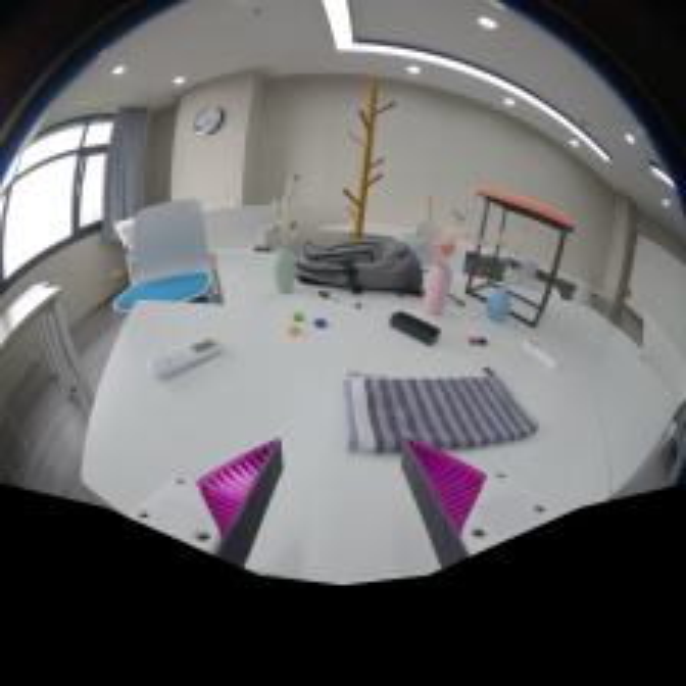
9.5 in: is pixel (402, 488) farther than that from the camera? Yep
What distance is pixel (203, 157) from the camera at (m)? 1.989 m
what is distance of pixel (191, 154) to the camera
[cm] 195.4 cm
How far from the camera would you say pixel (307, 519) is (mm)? 263 mm
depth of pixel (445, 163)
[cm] 221.7 cm
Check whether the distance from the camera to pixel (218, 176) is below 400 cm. Yep
